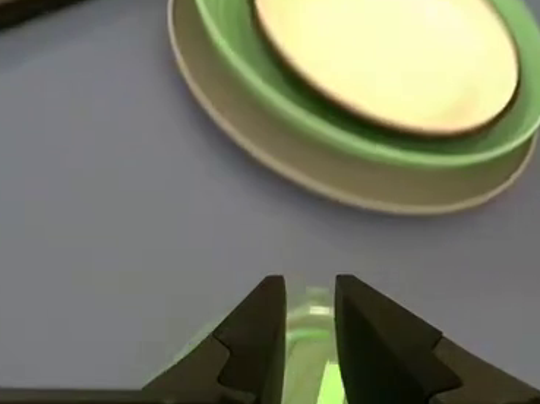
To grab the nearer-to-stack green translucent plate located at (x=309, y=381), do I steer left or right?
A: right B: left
A

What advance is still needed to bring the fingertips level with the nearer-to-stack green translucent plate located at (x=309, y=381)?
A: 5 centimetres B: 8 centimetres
B

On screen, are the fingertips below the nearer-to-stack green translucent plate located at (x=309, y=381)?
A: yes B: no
B

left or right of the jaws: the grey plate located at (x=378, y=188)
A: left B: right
B

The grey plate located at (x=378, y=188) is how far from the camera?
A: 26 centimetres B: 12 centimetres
A

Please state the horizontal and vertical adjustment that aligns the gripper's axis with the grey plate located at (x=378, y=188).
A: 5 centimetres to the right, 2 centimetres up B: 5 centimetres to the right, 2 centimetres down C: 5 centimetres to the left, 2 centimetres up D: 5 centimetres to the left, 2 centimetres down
B

